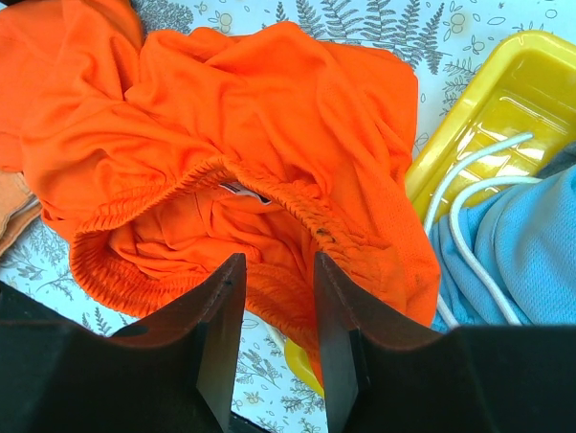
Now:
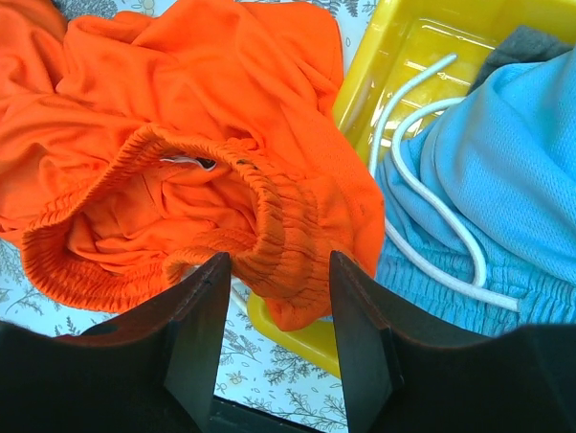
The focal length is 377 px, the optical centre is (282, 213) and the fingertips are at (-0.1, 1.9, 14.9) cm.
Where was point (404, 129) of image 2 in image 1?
[466, 197]
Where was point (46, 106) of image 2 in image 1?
[116, 116]
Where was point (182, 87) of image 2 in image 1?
[250, 115]
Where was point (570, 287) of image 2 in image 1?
out of view
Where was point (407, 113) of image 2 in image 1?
[471, 180]
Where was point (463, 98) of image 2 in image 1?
[532, 180]
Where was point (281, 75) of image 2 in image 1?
[358, 132]
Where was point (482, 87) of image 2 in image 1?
[558, 180]
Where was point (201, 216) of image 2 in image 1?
[247, 241]
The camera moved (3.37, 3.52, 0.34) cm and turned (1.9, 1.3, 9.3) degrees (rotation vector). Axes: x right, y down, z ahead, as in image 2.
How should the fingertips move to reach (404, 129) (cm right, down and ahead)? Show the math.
Match in image 1: (466, 197)
Lens distortion: small
With the camera's turn undone = (466, 197) rotated by (-1.9, -1.3, -9.3) degrees = (451, 181)
Disparity in y = 181 − 129 = 52 px
Pixels from centre = 181 − 213 = -32 px
Depth = (focal length × move down − pixels from centre × move ahead) / disparity = (377 × 3.52 − (-32) × 0.34) / 52 = (1327.04 − (-10.88)) / 52 = 1337.92 / 52 = 25.7 cm
Right of the camera = (x − centre x) × depth / focal length = (404 − 282) × 25.7 / 377 = 8.3 cm
Down from the camera = (y − centre y) × depth / focal length = (129 − 213) × 25.7 / 377 = -5.7 cm
From the fingertips = (right, down, depth) − fingertips = (8.3, -5.7, 25.7) − (-0.1, 1.9, 14.9) = (8.4, -7.6, 10.8) cm
Between the fingers? no
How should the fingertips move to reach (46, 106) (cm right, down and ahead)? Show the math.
Match in image 1: (116, 116)
Lens distortion: small
With the camera's turn undone = (116, 116) rotated by (-1.9, -1.3, -9.3) degrees = (94, 157)
Disparity in y = 157 − 106 = 51 px
Pixels from centre = 157 − 213 = -56 px
Depth = (focal length × move down − pixels from centre × move ahead) / disparity = (377 × 3.52 − (-56) × 0.34) / 51 = (1327.04 − (-19.04)) / 51 = 1346.08 / 51 = 26.4 cm
Right of the camera ≈ -16.7 cm
Down from the camera ≈ -7.6 cm
From the fingertips = (right, down, depth) − fingertips = (-16.7, -7.6, 26.4) − (-0.1, 1.9, 14.9) = (-16.6, -9.5, 11.5) cm
Between the fingers? no
